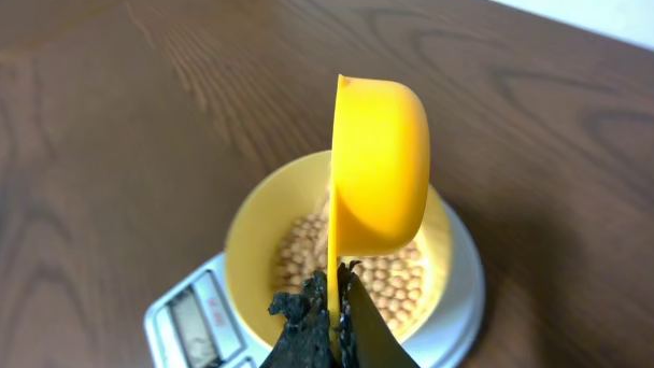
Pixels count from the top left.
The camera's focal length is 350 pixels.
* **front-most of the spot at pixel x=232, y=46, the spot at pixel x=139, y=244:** spot at pixel x=139, y=244
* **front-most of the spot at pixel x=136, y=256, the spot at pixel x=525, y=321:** spot at pixel x=525, y=321
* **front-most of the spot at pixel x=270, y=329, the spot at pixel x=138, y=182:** spot at pixel x=270, y=329
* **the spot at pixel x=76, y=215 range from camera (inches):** 14
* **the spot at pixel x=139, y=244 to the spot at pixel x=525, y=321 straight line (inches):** 12
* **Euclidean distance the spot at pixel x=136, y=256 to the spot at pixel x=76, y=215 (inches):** 4
